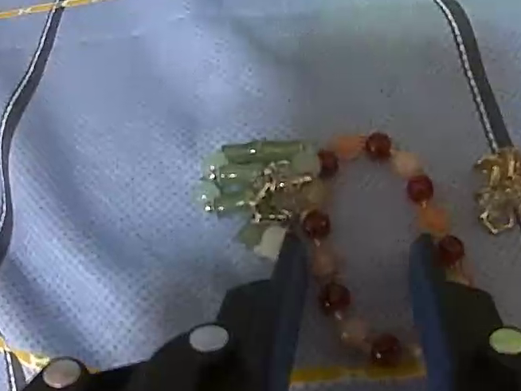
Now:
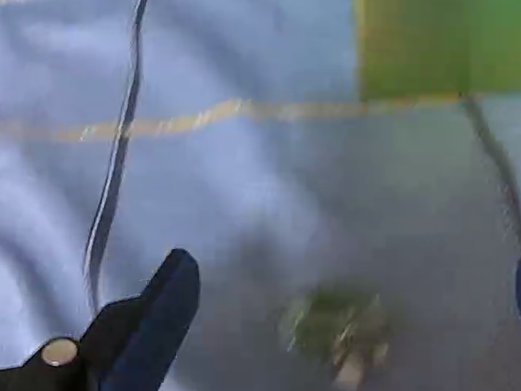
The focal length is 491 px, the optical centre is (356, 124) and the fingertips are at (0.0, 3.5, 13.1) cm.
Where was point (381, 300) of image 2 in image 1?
[313, 156]
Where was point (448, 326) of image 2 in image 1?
[395, 188]
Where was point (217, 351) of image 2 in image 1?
[126, 215]
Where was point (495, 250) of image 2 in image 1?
[452, 110]
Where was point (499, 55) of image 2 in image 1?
out of view
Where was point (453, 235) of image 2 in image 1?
[404, 91]
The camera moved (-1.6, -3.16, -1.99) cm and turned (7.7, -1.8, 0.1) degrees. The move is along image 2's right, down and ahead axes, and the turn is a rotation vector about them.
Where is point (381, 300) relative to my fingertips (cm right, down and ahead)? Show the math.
Same point in image 1: (313, 156)
Lens distortion: too large to triangulate
Depth ≈ 16.3 cm
Right of the camera ≈ 0.9 cm
Down from the camera ≈ 6.1 cm
Offset = (right, down, depth) − fingertips = (0.9, 6.1, 16.3) − (0.0, 3.5, 13.1) = (0.9, 2.6, 3.2) cm
Between the fingers? no
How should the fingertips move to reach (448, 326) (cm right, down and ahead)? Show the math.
Same point in image 1: (395, 188)
Lens distortion: too large to triangulate
Depth ≈ 15.7 cm
Right of the camera ≈ 3.2 cm
Down from the camera ≈ 7.0 cm
Offset = (right, down, depth) − fingertips = (3.2, 7.0, 15.7) − (0.0, 3.5, 13.1) = (3.2, 3.5, 2.6) cm
Between the fingers? no
